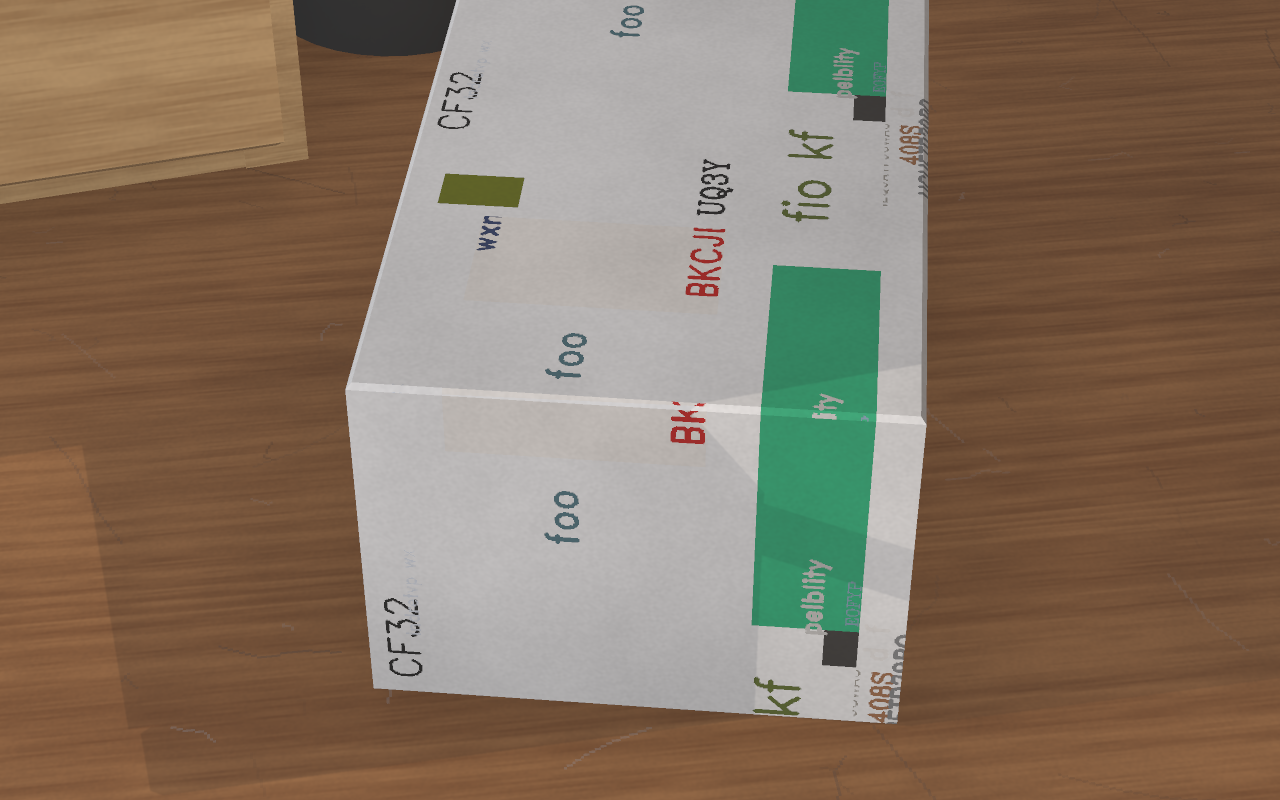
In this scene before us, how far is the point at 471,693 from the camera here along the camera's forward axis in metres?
0.392

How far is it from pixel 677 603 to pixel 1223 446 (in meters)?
0.118

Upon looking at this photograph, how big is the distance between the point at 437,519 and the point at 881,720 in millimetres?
77

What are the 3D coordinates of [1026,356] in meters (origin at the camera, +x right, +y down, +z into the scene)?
(0.071, -0.008, 0.459)

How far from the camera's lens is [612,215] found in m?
0.386

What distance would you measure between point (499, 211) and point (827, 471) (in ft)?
0.227

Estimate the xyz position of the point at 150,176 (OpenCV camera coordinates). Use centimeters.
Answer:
(-9.8, -4.5, 50.1)

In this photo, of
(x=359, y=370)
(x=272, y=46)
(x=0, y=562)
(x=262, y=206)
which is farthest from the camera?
(x=262, y=206)

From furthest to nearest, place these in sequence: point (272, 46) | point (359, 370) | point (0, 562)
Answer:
point (0, 562) → point (359, 370) → point (272, 46)

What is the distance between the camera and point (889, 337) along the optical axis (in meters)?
0.363

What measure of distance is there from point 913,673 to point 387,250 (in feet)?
0.349

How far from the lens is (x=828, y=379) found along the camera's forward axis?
0.355 m

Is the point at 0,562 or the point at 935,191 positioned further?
the point at 935,191

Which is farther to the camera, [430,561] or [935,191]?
[935,191]

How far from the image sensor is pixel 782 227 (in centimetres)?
38.4

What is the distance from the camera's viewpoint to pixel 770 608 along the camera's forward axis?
0.375 meters

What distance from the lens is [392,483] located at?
365 mm

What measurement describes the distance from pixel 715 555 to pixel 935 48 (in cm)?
20.5

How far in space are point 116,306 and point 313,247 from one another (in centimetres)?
4.0

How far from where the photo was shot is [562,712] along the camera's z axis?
391 mm

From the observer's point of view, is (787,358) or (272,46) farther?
(787,358)

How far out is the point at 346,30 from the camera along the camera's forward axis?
1.754 feet

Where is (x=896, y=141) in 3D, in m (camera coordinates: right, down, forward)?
(0.041, -0.041, 0.402)
